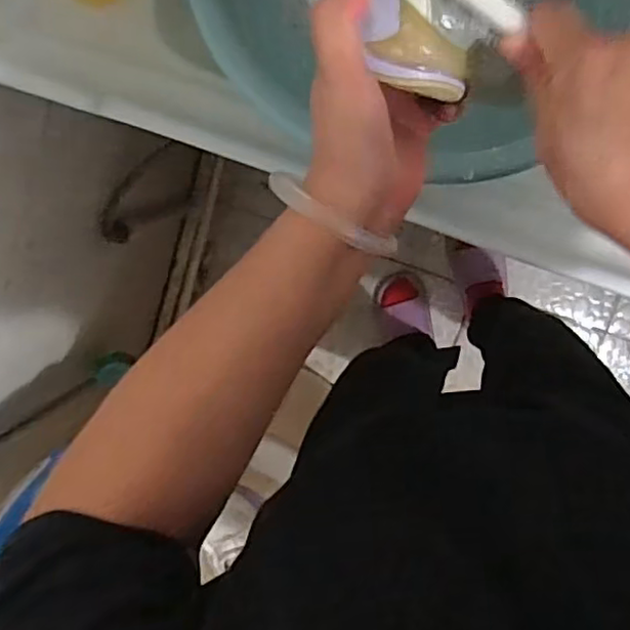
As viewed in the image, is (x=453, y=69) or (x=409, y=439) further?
(x=409, y=439)

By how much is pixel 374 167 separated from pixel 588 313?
1.180m

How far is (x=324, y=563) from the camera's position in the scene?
697 millimetres

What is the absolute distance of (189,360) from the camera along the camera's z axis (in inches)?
13.33

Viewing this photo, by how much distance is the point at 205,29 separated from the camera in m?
0.494

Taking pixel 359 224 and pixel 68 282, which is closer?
pixel 359 224

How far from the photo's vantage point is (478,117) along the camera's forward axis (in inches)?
17.35

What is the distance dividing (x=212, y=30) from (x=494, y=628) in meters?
0.575

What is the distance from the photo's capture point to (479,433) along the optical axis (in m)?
0.726

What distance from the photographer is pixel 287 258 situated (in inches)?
13.05

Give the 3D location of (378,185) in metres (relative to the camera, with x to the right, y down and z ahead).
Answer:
(0.033, -0.064, 0.320)

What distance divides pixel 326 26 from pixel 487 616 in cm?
55.1

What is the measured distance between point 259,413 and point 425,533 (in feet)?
1.322

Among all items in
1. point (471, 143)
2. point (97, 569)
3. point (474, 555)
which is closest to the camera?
point (97, 569)

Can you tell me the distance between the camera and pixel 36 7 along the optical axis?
60.2 centimetres

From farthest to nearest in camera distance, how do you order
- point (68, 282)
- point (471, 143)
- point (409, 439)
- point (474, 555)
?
point (68, 282) → point (409, 439) → point (474, 555) → point (471, 143)

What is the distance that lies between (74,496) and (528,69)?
0.303 metres

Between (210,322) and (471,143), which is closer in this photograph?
(210,322)

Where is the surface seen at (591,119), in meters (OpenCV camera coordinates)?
(0.120, -0.084, 0.265)

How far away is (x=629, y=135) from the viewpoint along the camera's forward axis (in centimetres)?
26.1

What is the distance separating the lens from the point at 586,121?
0.266m

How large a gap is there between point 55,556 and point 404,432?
1.657ft

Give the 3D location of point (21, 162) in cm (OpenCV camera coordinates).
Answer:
(-32.3, -17.3, 79.4)
